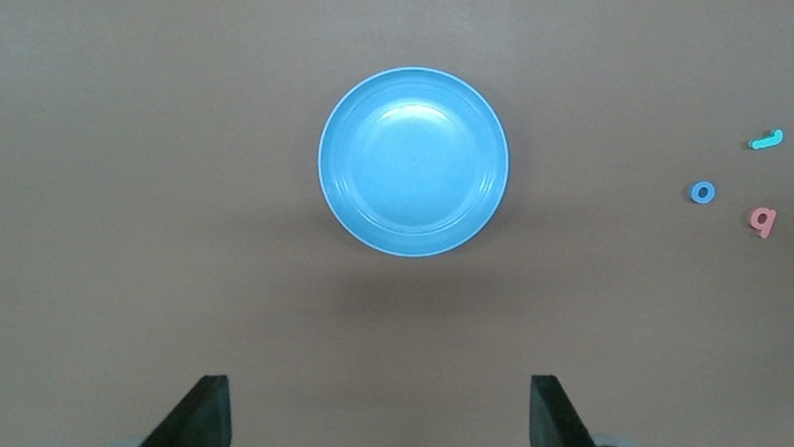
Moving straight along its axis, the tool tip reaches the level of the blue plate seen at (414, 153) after 38.9 cm.
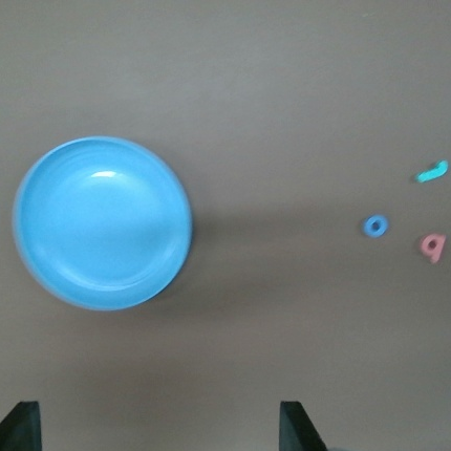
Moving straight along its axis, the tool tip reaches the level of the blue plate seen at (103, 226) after 31.8 cm.
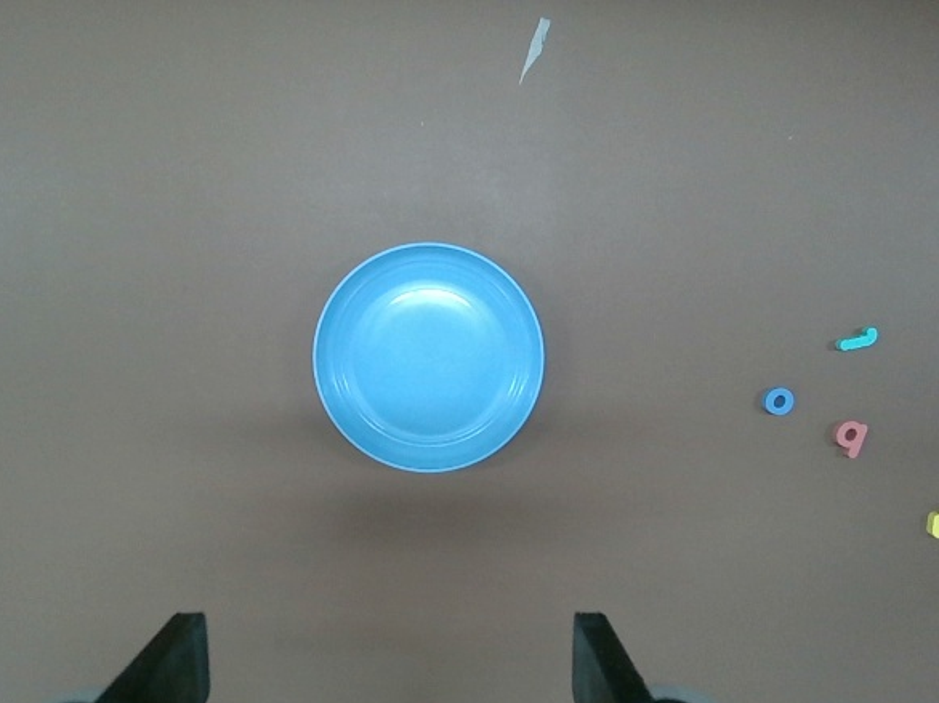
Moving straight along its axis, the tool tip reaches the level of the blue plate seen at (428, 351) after 39.1 cm.
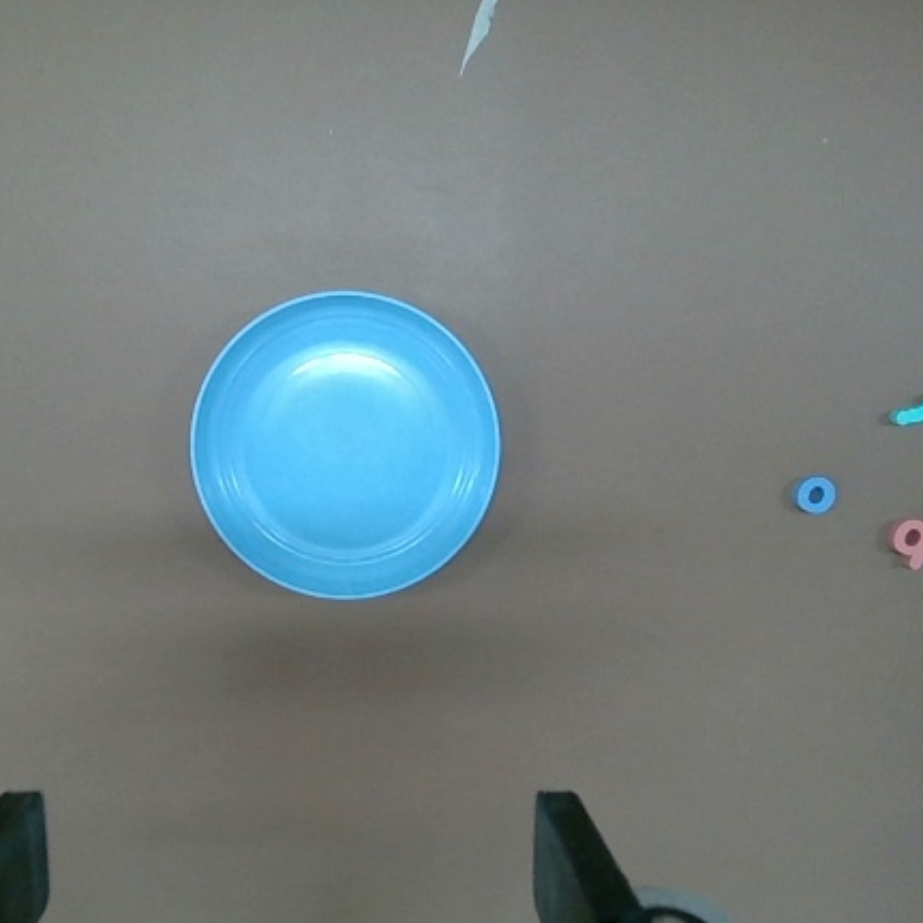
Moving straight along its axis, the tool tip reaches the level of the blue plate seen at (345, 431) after 38.9 cm.
